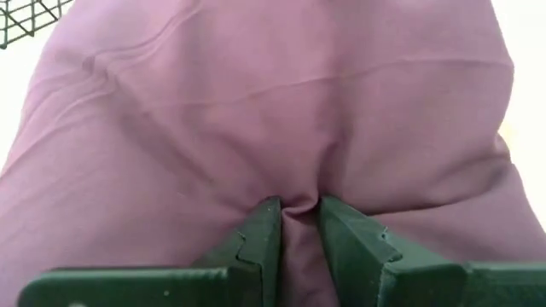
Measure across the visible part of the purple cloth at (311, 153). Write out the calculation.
Actual size ~ 22.6 cm
Edge pixels: (10, 153), (508, 153)
Size in the image = 508 - 10 = 498 px
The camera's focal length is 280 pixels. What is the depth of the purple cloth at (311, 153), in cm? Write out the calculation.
Distance = focal length * actual size / size in the image = 280 * 22.6 / 498 = 12.7 cm
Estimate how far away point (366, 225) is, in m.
0.077
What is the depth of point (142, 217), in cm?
11.9
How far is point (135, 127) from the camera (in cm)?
13.3
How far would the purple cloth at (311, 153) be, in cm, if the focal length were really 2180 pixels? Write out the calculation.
Distance = focal length * actual size / size in the image = 2180 * 22.6 / 498 = 98.9 cm
